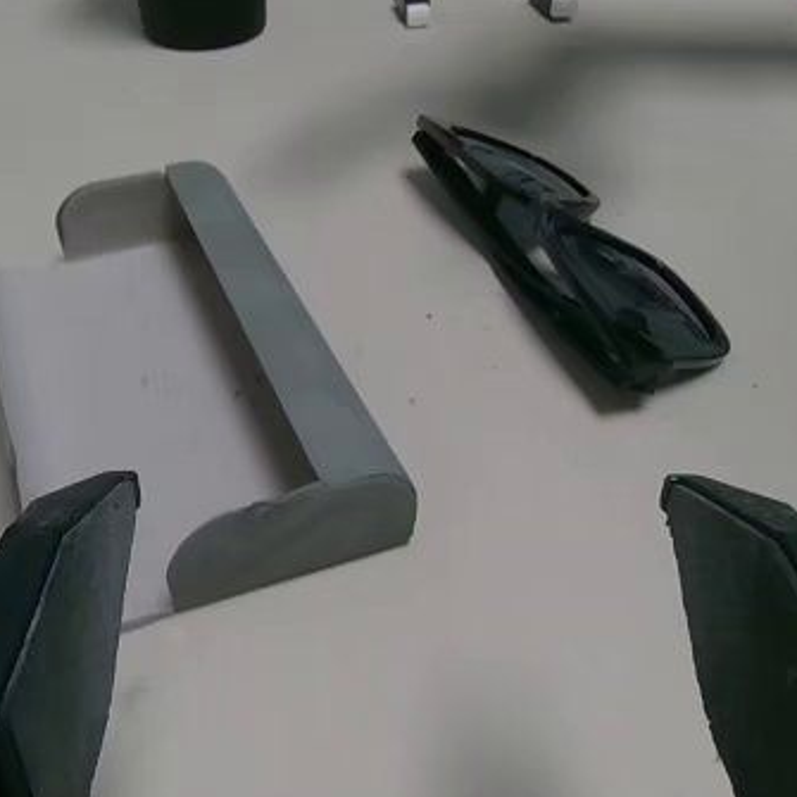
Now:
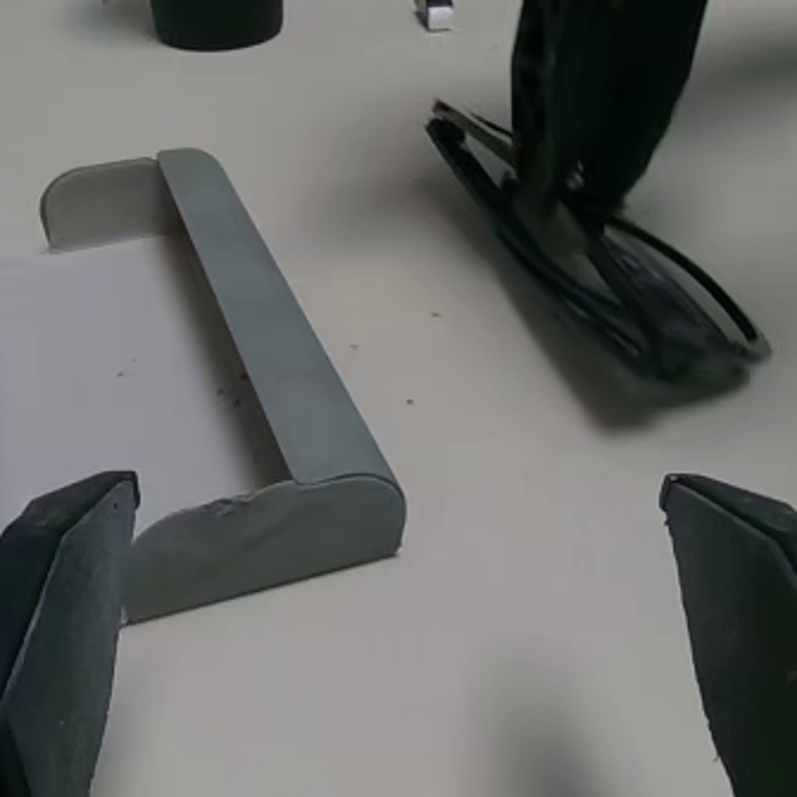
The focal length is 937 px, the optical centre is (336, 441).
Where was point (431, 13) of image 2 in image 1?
[409, 10]
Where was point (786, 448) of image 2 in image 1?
[750, 436]
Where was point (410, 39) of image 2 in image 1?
[389, 36]
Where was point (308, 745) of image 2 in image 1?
[343, 713]
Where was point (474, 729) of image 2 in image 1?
[486, 694]
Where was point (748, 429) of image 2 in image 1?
[716, 420]
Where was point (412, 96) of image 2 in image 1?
[395, 97]
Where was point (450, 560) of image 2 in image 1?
[457, 546]
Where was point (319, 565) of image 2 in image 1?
[343, 554]
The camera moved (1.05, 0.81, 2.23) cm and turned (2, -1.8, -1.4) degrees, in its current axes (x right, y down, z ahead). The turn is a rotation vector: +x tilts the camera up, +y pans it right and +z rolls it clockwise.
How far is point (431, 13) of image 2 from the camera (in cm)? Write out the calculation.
Match in image 1: (409, 10)
Lens distortion: small
Without the rotation = (409, 10) rotated by (-2, 1.8, 1.4) degrees = (447, 50)
Shift in y = 50 - 13 = 37 px
Pixels from centre = 50 - 441 = -391 px
Depth = (focal length * move down - pixels from centre * move ahead) / shift = (937 * 0.81 - (-391) * 2.23) / 37 = (758.97 - (-871.93)) / 37 = 1630.9 / 37 = 44.1 cm
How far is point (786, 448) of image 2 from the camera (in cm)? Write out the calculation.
Match in image 1: (750, 436)
Lens distortion: small
Without the rotation = (750, 436) rotated by (-2, 1.8, 1.4) degrees = (786, 480)
Shift in y = 480 - 448 = 32 px
Pixels from centre = 480 - 441 = 39 px
Depth = (focal length * move down - pixels from centre * move ahead) / shift = (937 * 0.81 - 39 * 2.23) / 32 = (758.97 - 86.97) / 32 = 672 / 32 = 21.0 cm
